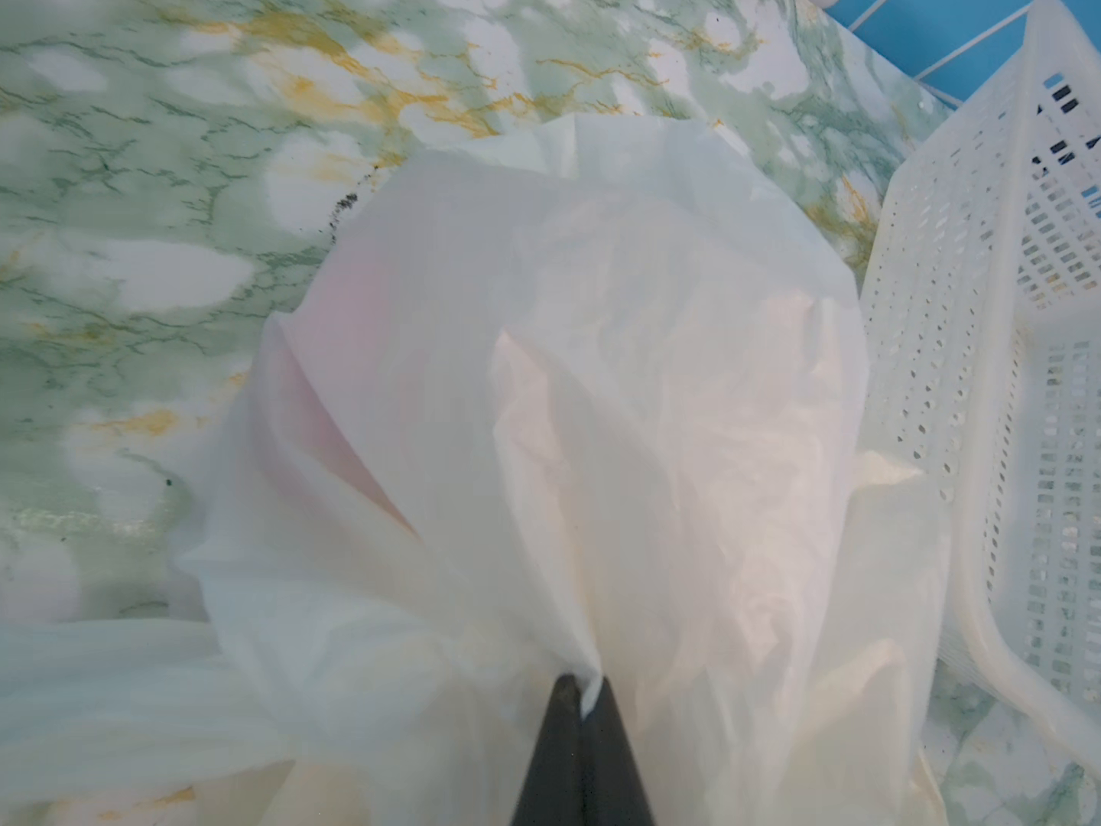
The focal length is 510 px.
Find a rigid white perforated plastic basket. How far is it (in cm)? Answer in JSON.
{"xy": [1053, 330], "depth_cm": 40.6}
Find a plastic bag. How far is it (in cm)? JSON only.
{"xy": [528, 480], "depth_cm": 9.0}
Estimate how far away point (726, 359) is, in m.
0.093
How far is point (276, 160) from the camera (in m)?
0.186
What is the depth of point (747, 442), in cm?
9.1
